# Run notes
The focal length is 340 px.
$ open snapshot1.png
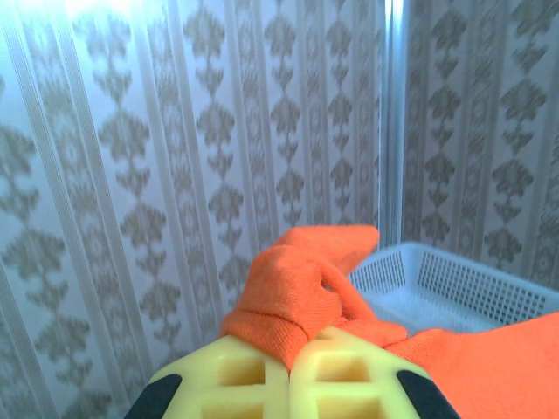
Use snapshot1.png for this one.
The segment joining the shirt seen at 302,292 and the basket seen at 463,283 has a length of 75.0 cm.
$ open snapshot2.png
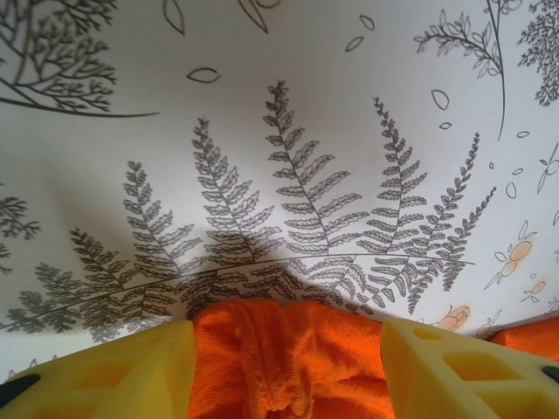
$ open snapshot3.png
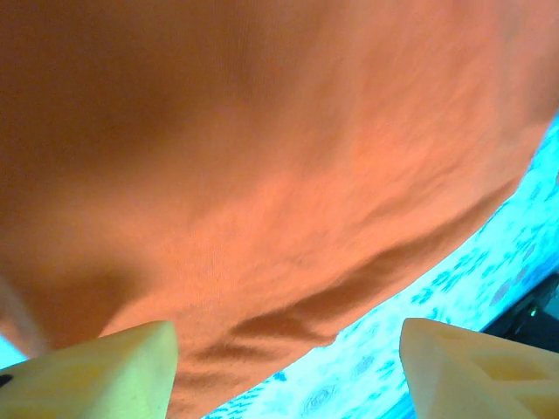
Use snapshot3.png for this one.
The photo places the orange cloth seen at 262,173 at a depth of 10.5 cm.
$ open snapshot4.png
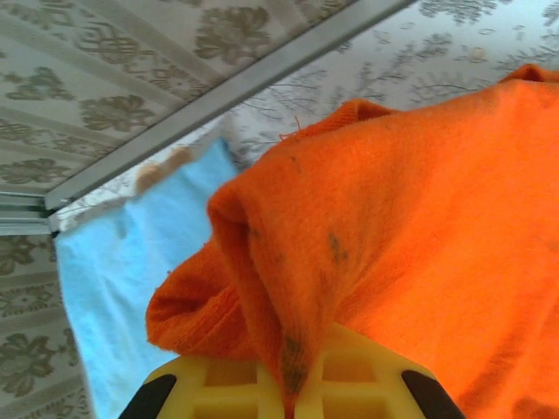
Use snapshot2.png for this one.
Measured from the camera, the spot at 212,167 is 8.3 cm away.
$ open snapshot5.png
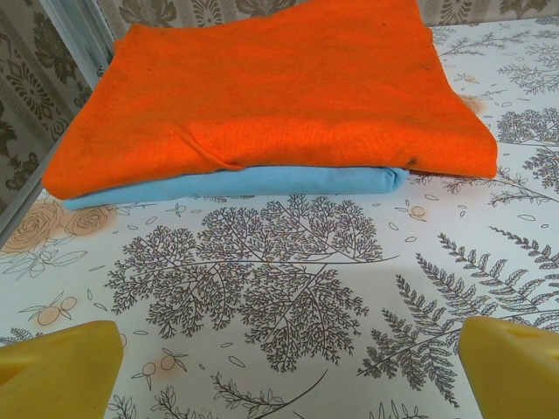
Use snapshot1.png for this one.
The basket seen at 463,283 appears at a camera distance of 71.1 cm.
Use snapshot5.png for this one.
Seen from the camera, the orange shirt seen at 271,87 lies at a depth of 22.8 cm.
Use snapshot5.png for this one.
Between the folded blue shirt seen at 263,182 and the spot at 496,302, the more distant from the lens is the folded blue shirt seen at 263,182.
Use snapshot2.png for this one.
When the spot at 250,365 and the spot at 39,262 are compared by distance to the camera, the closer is the spot at 39,262.
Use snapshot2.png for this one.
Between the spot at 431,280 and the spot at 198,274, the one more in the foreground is the spot at 198,274.
